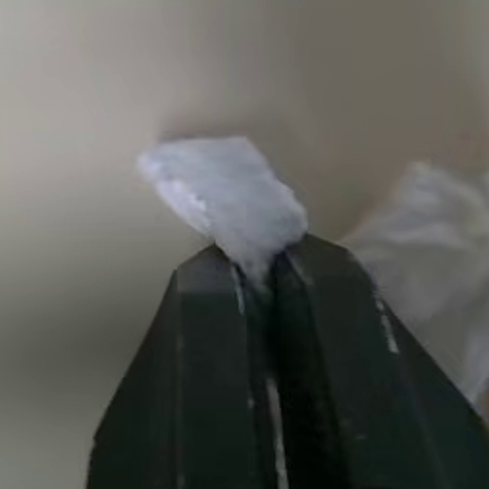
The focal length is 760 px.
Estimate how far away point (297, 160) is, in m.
0.11
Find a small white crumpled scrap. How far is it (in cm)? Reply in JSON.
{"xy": [224, 195], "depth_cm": 9.3}
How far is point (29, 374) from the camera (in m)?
0.10
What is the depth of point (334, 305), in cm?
7.3
